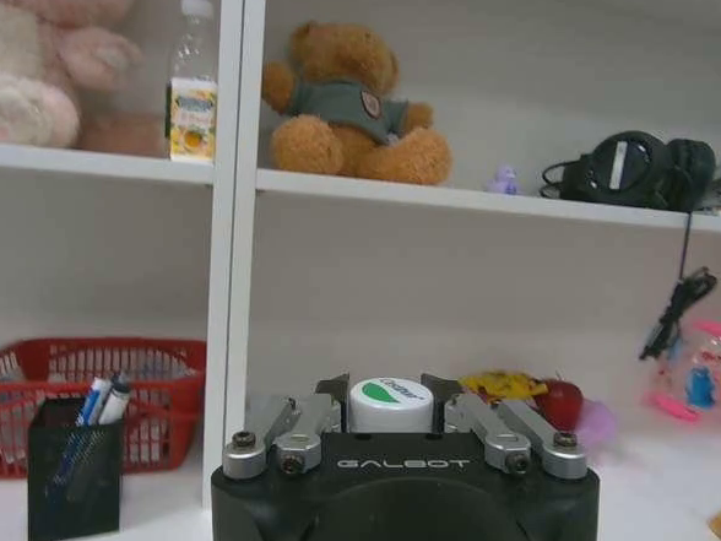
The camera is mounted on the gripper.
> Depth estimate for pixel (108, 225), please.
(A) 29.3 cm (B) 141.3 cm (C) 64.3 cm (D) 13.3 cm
(C)
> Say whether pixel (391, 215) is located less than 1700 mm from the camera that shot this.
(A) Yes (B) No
(A)
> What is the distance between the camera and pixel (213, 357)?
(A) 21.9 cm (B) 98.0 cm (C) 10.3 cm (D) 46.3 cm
(D)
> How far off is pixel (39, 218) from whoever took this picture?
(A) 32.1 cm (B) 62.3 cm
(B)
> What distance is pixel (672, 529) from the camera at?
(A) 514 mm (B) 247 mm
(A)
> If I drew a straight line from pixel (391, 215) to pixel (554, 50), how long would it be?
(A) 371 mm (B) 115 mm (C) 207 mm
(A)
